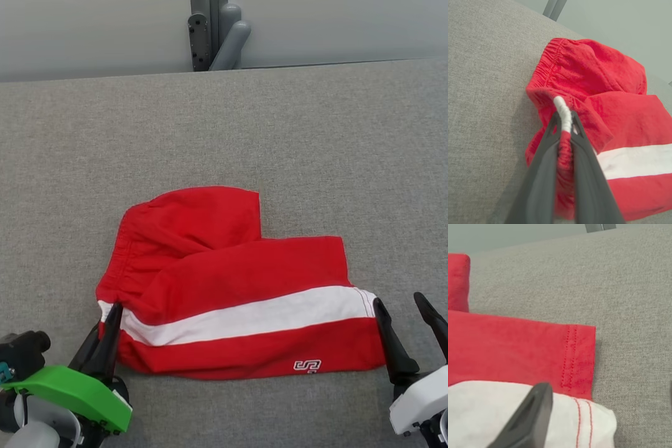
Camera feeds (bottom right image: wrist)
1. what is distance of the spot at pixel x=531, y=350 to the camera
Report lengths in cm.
About 19 centimeters.
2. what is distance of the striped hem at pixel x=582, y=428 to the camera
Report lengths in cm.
About 13 centimeters.
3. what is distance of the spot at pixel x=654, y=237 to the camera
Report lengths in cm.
About 32 centimeters.
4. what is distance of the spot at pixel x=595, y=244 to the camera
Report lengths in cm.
About 35 centimeters.
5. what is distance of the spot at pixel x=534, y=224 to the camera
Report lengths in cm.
About 77 centimeters.
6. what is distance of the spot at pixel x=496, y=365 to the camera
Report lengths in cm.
About 17 centimeters.
